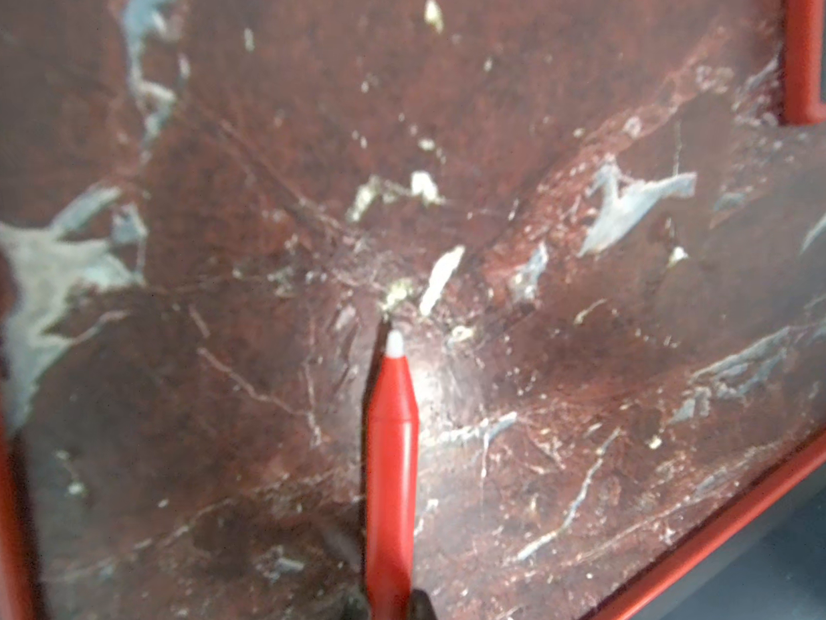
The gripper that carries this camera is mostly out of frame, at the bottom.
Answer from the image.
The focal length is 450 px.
Input: For the red stylus at x=394, y=409, give the up-or-down offset from the gripper's boresight in the wrist image.
Options: 4.5 cm up | 4.5 cm down
Output: 4.5 cm up
